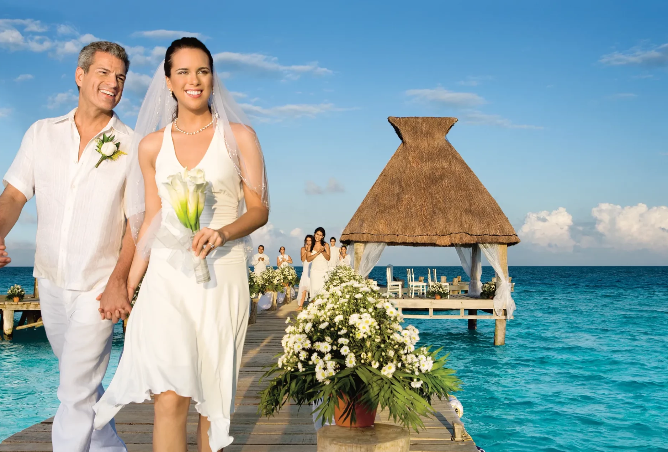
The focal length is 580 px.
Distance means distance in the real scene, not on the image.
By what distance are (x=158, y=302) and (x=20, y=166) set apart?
4.34 feet

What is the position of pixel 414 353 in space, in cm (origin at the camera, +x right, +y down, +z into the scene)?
(48, 75, 340)

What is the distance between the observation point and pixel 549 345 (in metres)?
24.4

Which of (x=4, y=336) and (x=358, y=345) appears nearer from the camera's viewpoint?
(x=358, y=345)

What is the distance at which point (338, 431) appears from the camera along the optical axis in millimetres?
3125

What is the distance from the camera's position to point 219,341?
2.77 metres

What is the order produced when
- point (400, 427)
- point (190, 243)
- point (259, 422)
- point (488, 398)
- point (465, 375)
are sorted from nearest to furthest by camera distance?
point (190, 243) → point (400, 427) → point (259, 422) → point (488, 398) → point (465, 375)

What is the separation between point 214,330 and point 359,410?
98 centimetres

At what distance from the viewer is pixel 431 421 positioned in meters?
5.82

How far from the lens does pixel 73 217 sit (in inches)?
123

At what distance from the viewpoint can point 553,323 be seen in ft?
109

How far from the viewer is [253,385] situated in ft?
23.8

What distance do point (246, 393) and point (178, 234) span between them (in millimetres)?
4585

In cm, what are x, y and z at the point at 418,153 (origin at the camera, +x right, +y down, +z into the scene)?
(354, -303, 2433)

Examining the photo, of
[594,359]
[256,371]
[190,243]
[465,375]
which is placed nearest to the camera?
[190,243]

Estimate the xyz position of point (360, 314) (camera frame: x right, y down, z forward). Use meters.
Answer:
(0.16, 0.52, 3.38)

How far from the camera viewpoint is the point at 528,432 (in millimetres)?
11806

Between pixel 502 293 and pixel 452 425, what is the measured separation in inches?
597

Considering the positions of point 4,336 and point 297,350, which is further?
point 4,336

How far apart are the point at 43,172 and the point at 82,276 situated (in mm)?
651

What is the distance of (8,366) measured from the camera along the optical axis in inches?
692

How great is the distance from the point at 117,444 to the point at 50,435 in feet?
5.87

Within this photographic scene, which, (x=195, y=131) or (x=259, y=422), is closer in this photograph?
(x=195, y=131)
